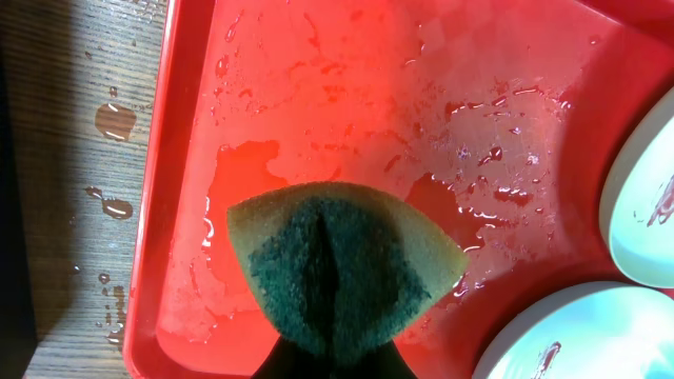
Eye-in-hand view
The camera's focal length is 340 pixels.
**Question:** What's the camera depth reading for the surface at column 567, row 216? Give it in mm.
**Answer:** About 218 millimetres from the camera.

**Question:** Who's farther from the camera here, the surface at column 521, row 303 or the surface at column 194, row 315?
**Answer:** The surface at column 521, row 303, I'd say.

**Question:** Depth of the surface at column 159, row 283 from the viewer? Give it in mm.
**Answer:** 186 millimetres from the camera.

